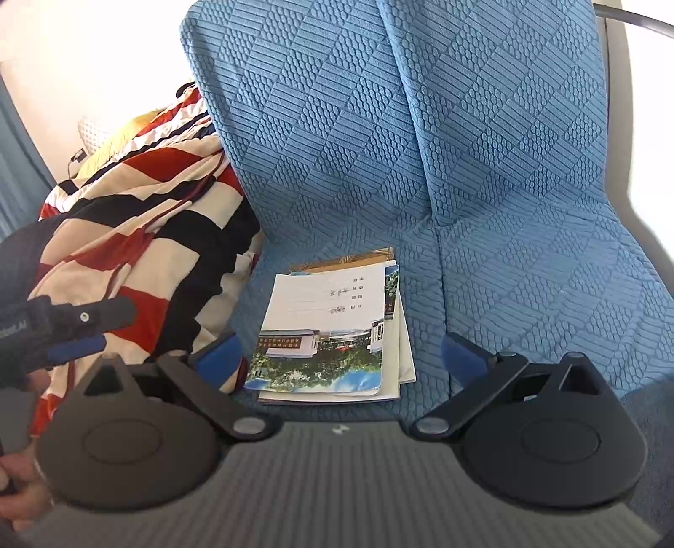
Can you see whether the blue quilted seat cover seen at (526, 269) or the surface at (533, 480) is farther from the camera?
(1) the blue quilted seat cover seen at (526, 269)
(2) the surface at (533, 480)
1
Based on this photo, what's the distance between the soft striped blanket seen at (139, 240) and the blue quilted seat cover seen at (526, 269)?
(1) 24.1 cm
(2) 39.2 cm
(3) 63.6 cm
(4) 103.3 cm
3
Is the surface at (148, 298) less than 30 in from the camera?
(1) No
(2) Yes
2
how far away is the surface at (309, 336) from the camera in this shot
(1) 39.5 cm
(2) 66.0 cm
1
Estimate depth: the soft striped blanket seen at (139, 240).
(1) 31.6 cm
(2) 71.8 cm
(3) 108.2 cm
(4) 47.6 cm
4
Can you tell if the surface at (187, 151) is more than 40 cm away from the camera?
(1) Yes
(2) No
1
